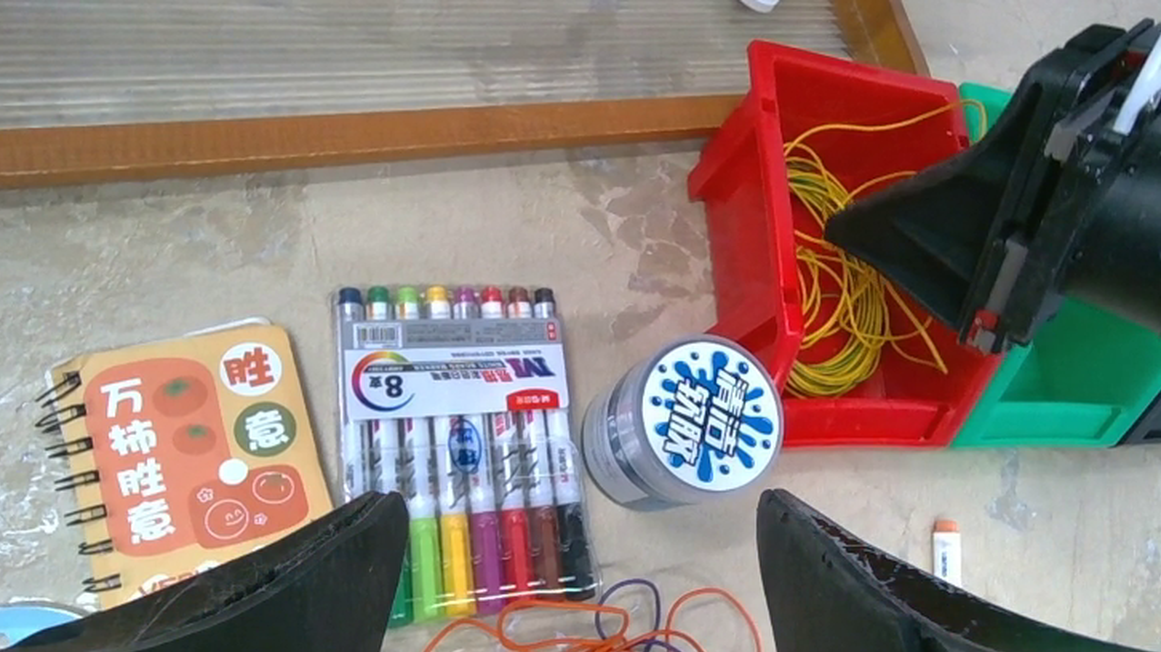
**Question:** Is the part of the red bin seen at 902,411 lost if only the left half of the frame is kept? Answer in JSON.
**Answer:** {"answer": "yes"}

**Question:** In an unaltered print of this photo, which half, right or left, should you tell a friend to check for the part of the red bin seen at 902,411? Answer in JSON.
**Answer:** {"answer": "right"}

